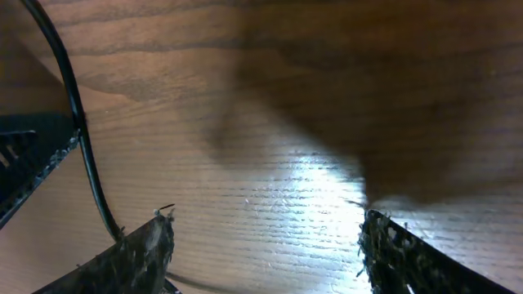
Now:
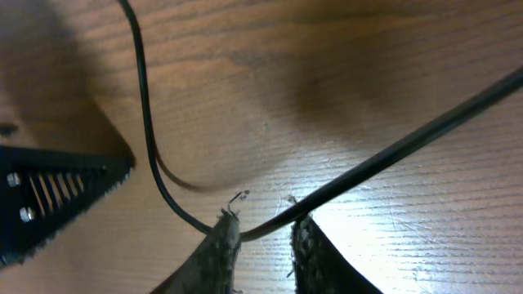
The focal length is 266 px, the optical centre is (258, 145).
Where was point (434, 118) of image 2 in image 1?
out of view
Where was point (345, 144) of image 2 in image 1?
[462, 210]
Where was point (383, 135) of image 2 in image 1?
out of view
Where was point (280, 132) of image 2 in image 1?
[354, 178]
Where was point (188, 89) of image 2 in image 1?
[208, 93]
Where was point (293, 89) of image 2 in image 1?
[389, 116]
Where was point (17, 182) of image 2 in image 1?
out of view
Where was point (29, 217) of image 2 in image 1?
out of view
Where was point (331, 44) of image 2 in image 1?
[480, 46]
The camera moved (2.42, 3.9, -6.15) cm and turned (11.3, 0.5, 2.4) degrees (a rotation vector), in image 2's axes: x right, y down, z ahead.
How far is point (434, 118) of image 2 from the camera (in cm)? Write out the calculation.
In image 1: out of view, so can't triangulate
Estimated depth ≈ 13.3 cm
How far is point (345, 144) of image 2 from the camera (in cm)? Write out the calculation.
In image 1: (462, 210)
Lens distortion: small
Without the rotation = (462, 210) rotated by (-11.3, -0.5, -2.4) degrees = (476, 259)
Disparity in x = 476 - 345 = 131 px
Pixels from centre = 476 - 258 = 218 px
Depth = (focal length × move right - pixels from centre × move ahead) / disparity = (266 × 2.42 - 218 × (-6.15)) / 131 = (643.72 - (-1340.7)) / 131 = 1984.42 / 131 = 15.1 cm
